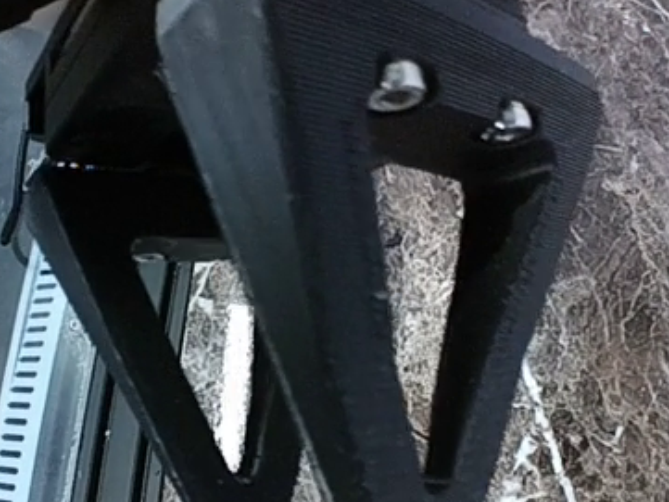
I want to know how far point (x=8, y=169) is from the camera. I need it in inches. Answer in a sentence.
Point (x=8, y=169) lies at roughly 18.6 in from the camera.
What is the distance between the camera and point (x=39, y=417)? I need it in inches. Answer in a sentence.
The distance from the camera to point (x=39, y=417) is 14.2 in.
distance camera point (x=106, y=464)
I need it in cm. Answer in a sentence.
Along the camera's viewing axis, point (x=106, y=464) is 34.5 cm out.
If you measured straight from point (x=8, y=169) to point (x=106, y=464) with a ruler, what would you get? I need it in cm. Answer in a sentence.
The estimated distance from point (x=106, y=464) to point (x=8, y=169) is 26.9 cm.
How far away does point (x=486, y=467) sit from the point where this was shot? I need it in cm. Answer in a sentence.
Relative to the camera, point (x=486, y=467) sits at a depth of 8.3 cm.
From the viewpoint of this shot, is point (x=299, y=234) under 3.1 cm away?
no
